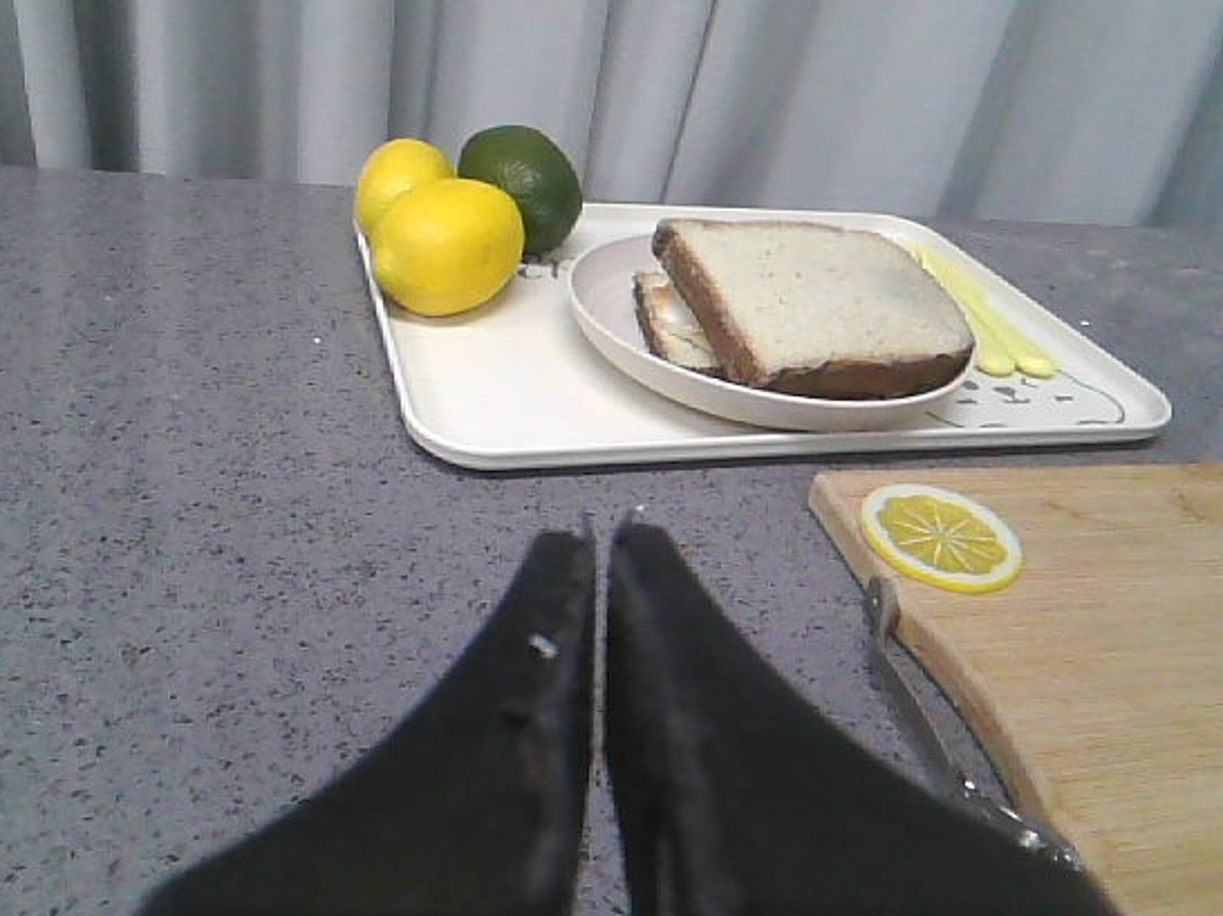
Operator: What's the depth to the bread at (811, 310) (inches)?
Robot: 19.5 in.
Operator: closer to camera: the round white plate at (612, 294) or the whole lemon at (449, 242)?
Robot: The whole lemon.
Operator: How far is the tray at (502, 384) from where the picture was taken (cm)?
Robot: 49.2 cm.
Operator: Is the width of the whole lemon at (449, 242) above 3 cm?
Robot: Yes.
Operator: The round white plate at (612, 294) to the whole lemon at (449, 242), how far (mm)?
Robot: 119 mm.
